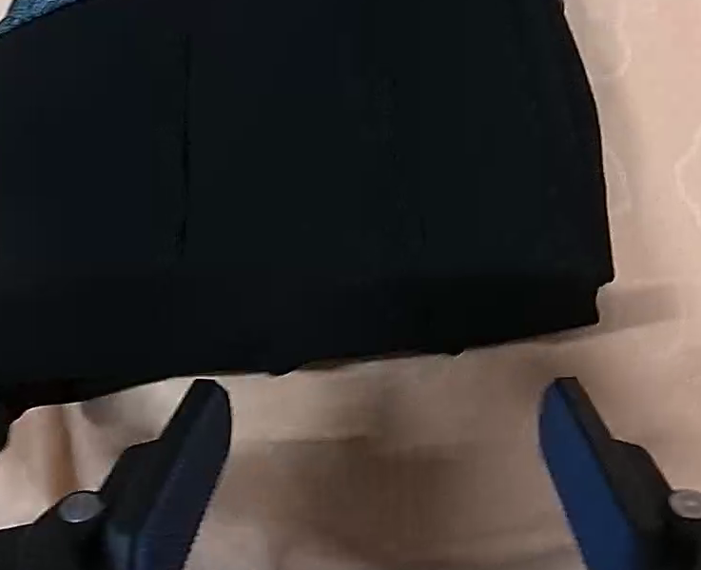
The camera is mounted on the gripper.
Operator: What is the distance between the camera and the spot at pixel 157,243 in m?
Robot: Estimated at 0.201 metres.
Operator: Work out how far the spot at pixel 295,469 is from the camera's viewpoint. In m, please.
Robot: The camera is 0.260 metres from the spot at pixel 295,469.
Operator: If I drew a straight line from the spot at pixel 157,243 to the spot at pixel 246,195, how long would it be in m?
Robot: ~0.039 metres
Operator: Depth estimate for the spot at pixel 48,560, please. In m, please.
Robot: The camera is 0.072 metres from the spot at pixel 48,560.
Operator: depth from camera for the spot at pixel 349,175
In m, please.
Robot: Its depth is about 0.180 metres.
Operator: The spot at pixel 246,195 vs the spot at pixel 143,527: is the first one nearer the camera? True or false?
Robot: false
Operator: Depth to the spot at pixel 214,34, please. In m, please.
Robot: Close to 0.201 metres.
